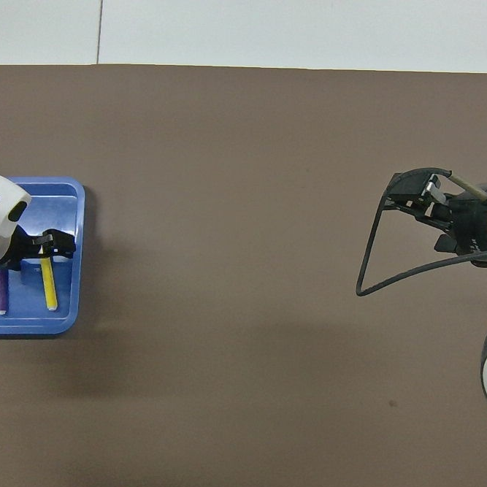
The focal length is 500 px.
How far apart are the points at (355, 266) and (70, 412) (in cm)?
54.0
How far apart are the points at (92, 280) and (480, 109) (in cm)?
76.5
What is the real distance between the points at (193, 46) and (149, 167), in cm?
24.7
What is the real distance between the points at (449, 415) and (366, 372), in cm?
15.7
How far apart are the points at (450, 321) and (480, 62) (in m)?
0.490
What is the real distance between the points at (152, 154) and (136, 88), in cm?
13.4
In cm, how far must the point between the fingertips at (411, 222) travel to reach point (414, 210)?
7.6
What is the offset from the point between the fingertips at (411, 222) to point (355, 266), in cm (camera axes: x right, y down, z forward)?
-3.8, 5.4, 28.7
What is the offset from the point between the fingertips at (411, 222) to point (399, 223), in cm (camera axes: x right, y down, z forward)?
4.2, -2.3, 29.7
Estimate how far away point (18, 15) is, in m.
0.945
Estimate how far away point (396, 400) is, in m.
0.852
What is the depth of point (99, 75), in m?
0.925
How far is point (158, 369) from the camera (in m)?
0.853
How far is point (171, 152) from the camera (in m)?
0.907
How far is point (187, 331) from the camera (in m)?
0.859
